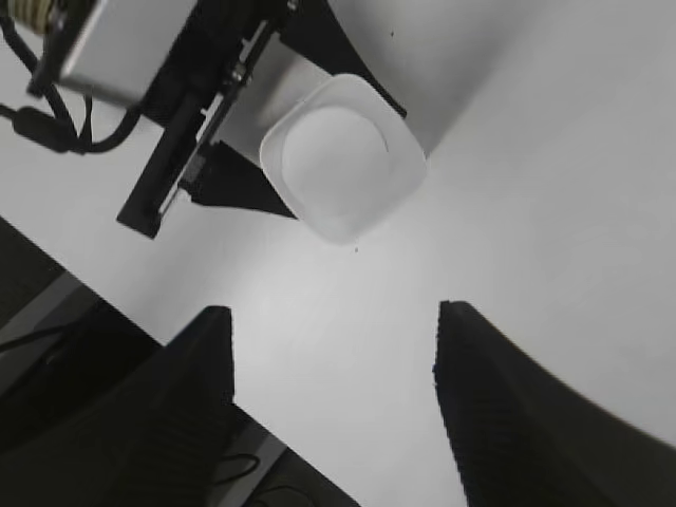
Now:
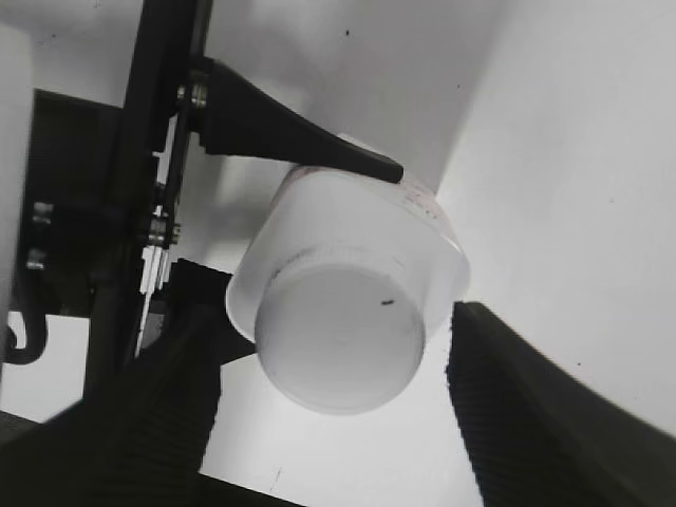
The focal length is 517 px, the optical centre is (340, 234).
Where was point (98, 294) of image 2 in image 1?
[184, 102]
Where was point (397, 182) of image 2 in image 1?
[402, 116]
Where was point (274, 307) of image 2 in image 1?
[303, 122]
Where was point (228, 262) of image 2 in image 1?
hidden
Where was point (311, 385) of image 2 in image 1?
[308, 178]
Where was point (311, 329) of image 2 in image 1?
[321, 140]
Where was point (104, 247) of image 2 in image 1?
[205, 66]
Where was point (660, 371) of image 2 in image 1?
hidden
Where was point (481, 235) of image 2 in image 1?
[451, 209]
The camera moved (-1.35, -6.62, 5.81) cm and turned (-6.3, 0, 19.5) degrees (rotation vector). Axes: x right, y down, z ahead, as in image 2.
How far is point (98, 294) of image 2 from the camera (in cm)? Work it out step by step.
Same point in image 1: (184, 102)
Lens distortion: small
With the camera's turn undone = (184, 102) rotated by (6.3, 0, -19.5) degrees = (134, 103)
Parallax in y = 103 - 294 = -191 px
Pixels from centre = 103 - 234 = -131 px
Depth = (focal length * move down - pixels from centre * move ahead) / parallax = (517 * (-6.62) - (-131) * 5.81) / (-191) = (-3422.54 - (-761.11)) / (-191) = -2661.43 / (-191) = 13.9 cm
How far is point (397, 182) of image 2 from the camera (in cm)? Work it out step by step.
Same point in image 1: (402, 116)
Lens distortion: small
With the camera's turn undone = (402, 116) rotated by (6.3, 0, -19.5) degrees = (350, 41)
Parallax in y = 41 - 182 = -141 px
Pixels from centre = 41 - 234 = -193 px
Depth = (focal length * move down - pixels from centre * move ahead) / parallax = (517 * (-6.62) - (-193) * 5.81) / (-141) = (-3422.54 - (-1121.33)) / (-141) = -2301.21 / (-141) = 16.3 cm
